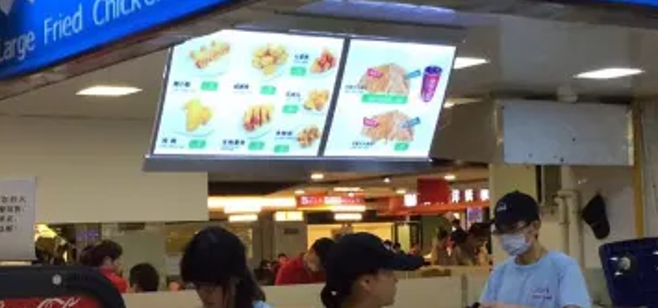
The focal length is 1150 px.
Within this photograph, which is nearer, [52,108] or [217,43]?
[217,43]

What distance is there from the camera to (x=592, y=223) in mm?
8415

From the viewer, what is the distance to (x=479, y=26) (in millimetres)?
5152

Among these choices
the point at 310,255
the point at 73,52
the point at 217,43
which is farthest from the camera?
the point at 310,255

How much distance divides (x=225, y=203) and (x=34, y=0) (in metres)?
15.2

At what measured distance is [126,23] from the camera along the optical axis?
2783 mm

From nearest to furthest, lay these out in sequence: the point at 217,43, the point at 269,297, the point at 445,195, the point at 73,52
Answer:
the point at 73,52, the point at 217,43, the point at 269,297, the point at 445,195

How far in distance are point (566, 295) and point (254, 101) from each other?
1.63m

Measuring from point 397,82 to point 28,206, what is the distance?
2.63 m

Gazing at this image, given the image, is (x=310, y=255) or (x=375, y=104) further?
(x=310, y=255)

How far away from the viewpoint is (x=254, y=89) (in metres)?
5.19

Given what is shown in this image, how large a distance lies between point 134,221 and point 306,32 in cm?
312

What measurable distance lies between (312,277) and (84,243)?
3.04 metres

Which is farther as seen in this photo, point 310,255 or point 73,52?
point 310,255

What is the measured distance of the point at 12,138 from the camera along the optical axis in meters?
7.12

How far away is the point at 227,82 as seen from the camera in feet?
16.8

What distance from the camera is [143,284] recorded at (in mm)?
7976

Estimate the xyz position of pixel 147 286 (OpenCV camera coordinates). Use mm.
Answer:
(-1266, 923, 7939)

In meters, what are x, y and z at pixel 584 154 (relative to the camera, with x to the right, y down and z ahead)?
(1.70, 0.01, 7.85)

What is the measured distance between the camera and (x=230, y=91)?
5150 mm

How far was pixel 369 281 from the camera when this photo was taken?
3466mm

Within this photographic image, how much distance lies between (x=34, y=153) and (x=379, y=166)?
250 centimetres

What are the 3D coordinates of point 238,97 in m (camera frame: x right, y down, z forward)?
(-0.41, -0.25, 5.17)
